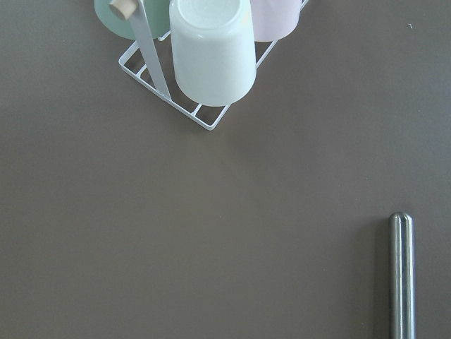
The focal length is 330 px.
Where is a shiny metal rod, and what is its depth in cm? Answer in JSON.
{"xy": [402, 224], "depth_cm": 35.4}
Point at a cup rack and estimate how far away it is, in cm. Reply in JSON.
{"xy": [157, 85], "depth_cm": 34.9}
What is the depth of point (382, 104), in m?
0.39
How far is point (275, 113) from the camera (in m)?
0.39
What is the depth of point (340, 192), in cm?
37.4
